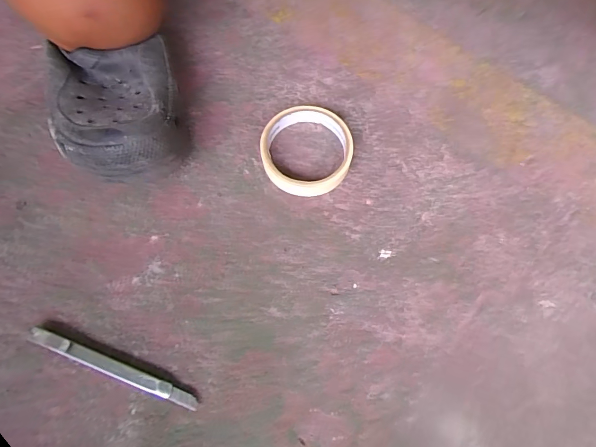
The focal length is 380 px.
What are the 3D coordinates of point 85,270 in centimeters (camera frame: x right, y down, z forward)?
(-18.9, 4.2, 33.8)

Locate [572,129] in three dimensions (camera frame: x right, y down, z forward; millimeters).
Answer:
(283, -97, 384)

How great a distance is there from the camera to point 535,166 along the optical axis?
1.220 ft

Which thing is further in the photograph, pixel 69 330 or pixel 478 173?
pixel 478 173

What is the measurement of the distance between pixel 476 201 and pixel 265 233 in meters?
0.204

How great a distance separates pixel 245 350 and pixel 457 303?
0.186 m

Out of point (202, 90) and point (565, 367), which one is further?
point (202, 90)

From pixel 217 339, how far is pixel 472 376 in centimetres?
21.3

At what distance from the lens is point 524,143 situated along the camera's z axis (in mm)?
379

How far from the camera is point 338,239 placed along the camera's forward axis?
344 mm

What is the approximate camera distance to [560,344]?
1.036 ft

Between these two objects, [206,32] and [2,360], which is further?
[206,32]

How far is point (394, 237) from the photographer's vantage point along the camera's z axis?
0.344 metres

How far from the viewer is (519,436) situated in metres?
0.293

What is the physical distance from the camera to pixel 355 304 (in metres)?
0.325

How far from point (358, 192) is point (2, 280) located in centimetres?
33.1

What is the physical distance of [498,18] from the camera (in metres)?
0.437

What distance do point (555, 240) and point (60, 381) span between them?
0.446 m

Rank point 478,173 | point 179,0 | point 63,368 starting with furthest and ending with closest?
point 179,0 > point 478,173 > point 63,368

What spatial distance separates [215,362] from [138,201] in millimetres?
166

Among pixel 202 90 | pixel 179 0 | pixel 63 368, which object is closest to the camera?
pixel 63 368

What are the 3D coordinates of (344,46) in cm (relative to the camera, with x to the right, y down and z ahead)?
(5.3, -20.1, 42.7)

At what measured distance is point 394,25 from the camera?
43.8 centimetres
